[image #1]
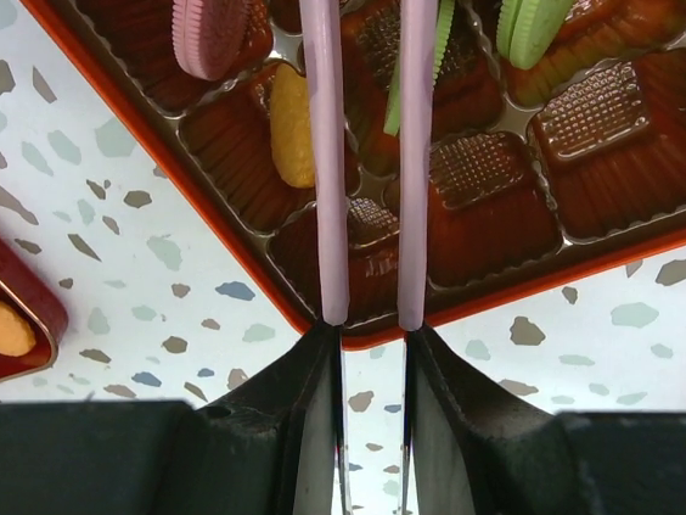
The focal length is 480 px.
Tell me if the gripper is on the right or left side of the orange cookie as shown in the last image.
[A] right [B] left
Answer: [A]
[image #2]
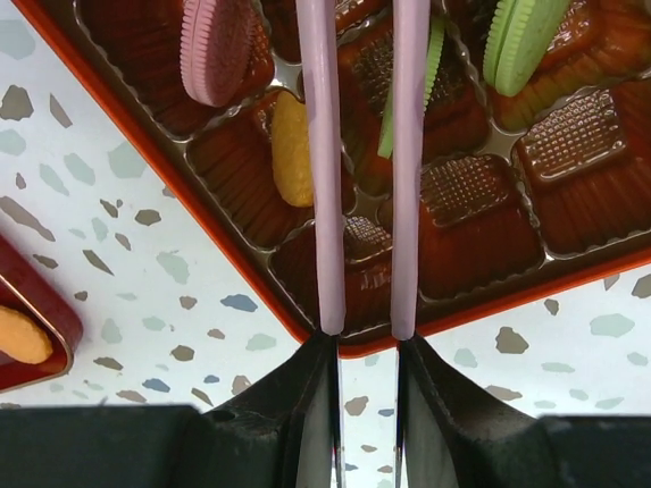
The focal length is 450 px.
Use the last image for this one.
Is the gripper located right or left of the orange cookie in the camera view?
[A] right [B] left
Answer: [A]
